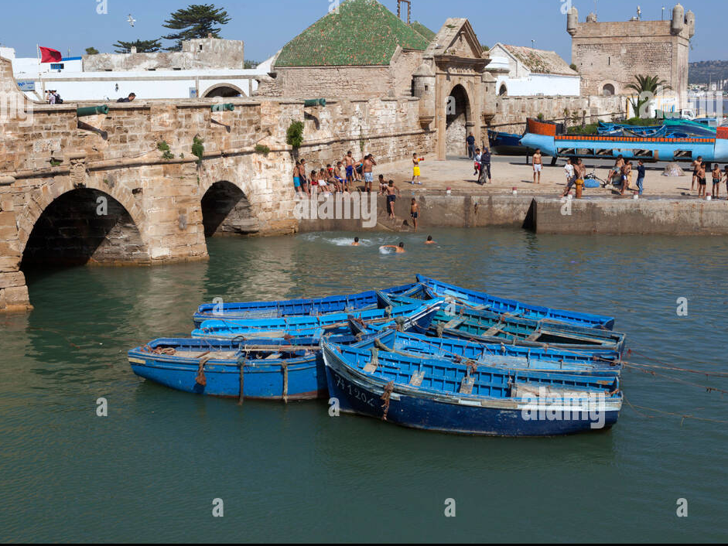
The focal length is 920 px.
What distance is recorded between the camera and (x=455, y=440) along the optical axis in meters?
14.3

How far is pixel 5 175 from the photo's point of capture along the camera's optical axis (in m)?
19.3

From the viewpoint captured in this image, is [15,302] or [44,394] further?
[15,302]

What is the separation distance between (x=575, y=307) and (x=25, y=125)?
520 inches

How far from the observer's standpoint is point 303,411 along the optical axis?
15443 mm

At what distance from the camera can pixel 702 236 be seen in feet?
97.6

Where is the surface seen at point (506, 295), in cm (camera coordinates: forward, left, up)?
(2212, -339, -54)

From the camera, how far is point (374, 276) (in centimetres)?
2401

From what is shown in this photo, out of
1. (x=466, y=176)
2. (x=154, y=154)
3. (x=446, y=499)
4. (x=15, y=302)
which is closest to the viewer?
(x=446, y=499)

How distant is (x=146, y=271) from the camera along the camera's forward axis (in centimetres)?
2456

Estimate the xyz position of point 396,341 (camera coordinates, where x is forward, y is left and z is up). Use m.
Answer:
(16.09, -0.56, -1.19)

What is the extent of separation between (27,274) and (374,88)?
20868mm

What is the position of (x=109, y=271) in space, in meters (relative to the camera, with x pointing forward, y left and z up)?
(24.84, 6.92, 0.03)

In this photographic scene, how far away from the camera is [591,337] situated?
16984mm

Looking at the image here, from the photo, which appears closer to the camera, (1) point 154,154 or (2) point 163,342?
(2) point 163,342

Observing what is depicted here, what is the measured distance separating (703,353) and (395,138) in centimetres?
2276

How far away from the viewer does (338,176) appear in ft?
108

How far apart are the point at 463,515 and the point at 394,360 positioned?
3609 mm

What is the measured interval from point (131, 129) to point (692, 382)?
14996 mm

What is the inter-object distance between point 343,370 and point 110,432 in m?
3.76

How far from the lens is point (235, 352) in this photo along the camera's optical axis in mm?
16397

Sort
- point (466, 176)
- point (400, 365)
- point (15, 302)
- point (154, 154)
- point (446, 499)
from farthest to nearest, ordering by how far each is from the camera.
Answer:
1. point (466, 176)
2. point (154, 154)
3. point (15, 302)
4. point (400, 365)
5. point (446, 499)
